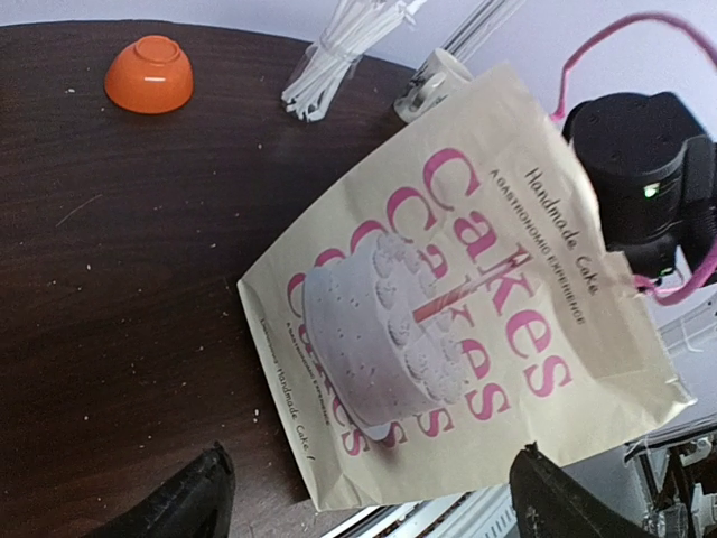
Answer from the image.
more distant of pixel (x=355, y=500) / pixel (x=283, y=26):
pixel (x=283, y=26)
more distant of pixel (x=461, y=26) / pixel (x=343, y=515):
pixel (x=461, y=26)
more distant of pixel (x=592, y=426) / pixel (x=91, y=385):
pixel (x=91, y=385)
